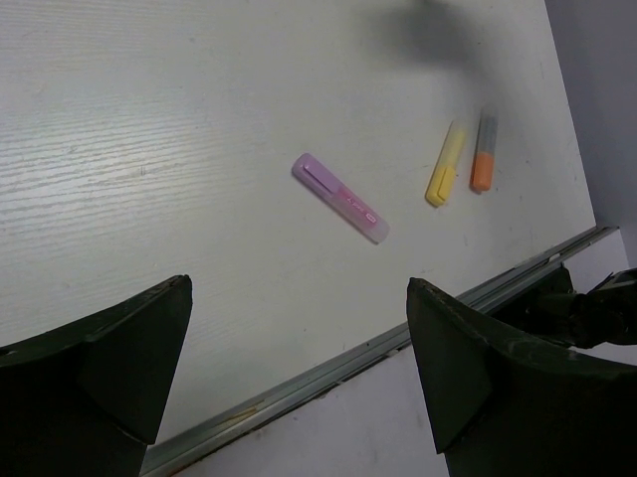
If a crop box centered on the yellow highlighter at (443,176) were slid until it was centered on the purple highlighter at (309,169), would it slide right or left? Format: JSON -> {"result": "left"}
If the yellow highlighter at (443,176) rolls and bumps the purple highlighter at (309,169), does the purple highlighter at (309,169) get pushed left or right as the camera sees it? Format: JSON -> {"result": "left"}
